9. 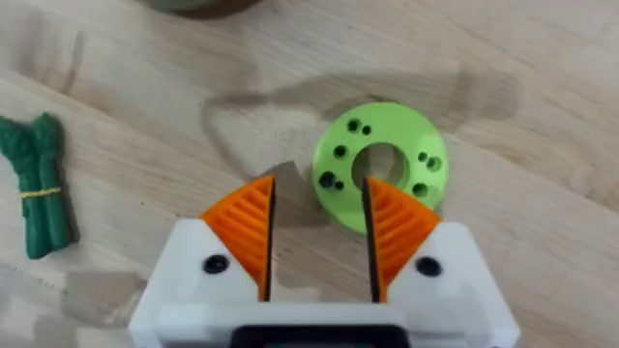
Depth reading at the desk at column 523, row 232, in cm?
approximately 25.5 cm
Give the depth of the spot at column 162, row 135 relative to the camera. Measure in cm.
approximately 25.2 cm
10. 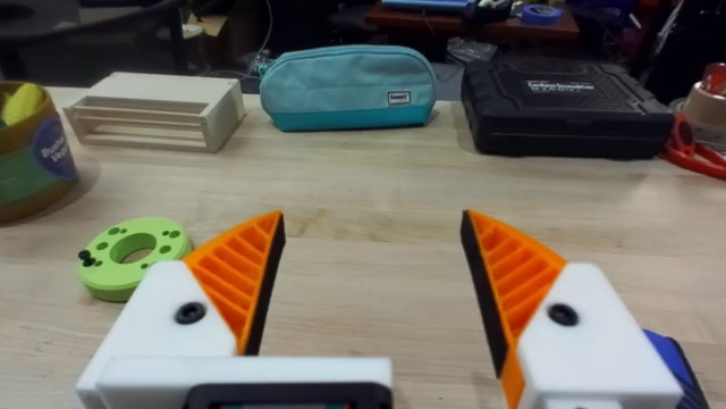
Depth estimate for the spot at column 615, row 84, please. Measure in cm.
approximately 54.0 cm
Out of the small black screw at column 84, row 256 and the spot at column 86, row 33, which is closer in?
the small black screw at column 84, row 256
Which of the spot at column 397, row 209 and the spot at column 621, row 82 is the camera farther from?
the spot at column 621, row 82
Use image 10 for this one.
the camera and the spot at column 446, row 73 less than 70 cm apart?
no
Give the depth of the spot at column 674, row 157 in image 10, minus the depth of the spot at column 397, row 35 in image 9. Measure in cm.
26.7 cm
